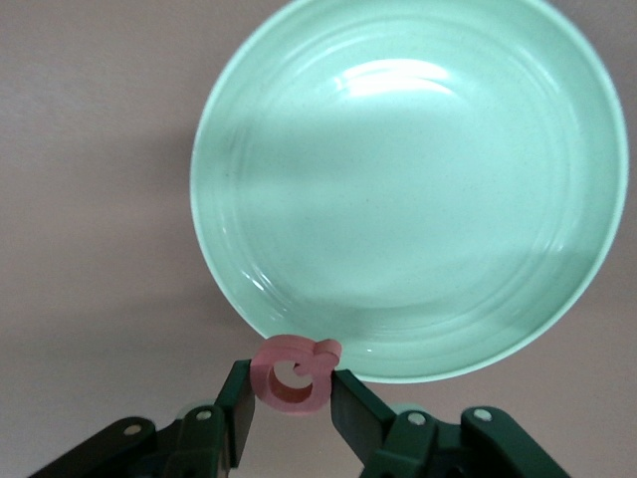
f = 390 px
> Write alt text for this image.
A black gripper holding a pink ring-like piece beside a mint-green plate.
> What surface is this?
A plain, pinkish-beige surface
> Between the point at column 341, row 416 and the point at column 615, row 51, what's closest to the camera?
the point at column 341, row 416
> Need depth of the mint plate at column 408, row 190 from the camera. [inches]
7.9 inches
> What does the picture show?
A black gripper holds a small pink ring-shaped object at the edge of a shiny mint-green plate on a plain surface.
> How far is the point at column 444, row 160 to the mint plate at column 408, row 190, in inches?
0.9 inches
